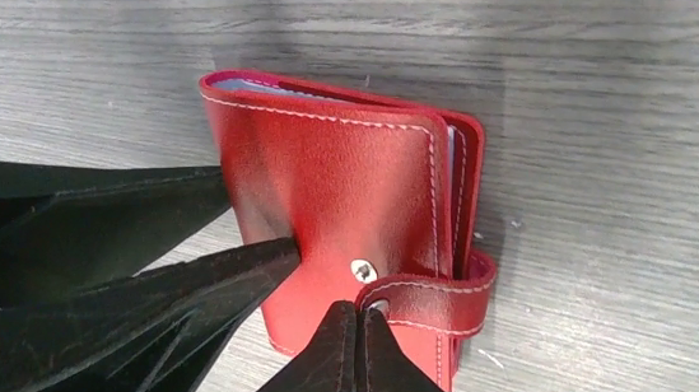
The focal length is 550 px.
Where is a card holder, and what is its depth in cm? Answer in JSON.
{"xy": [352, 164], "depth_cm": 13.7}
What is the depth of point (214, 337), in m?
0.167
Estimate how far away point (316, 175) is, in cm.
14.6
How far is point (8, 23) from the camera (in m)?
0.194
